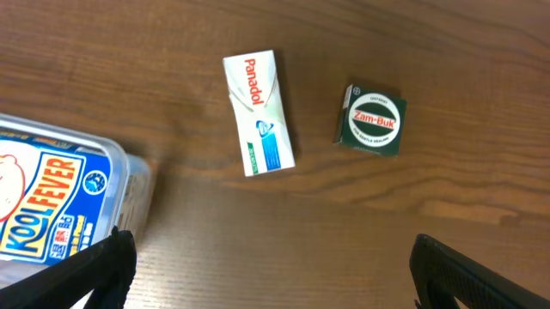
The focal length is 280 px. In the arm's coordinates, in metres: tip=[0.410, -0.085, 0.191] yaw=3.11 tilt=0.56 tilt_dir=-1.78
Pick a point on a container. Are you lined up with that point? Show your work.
Container: pixel (75, 184)
Spot straight below the gripper: (252, 210)
Error right in the image ≈ -0.150 m
Error up in the image ≈ 0.025 m
Image right, in the arm's axes = (cos(yaw), sin(yaw)) = (cos(3.11), sin(3.11)) = (-1.000, 0.032)
Image up, in the arm's axes = (-sin(yaw), cos(yaw)) = (-0.032, -1.000)
Move = error right * image right + error up * image up = -0.150 * (-1.000, 0.032) + 0.025 * (-0.032, -1.000) = (0.149, -0.030) m
Goal = tip + move = (0.410, -0.085) + (0.149, -0.030) = (0.559, -0.115) m
Distance to move = sqrt(0.149^2 + (-0.030)^2) = 0.152 m
Lined up (within 0.02 m)? 0.152 >= 0.02, so no
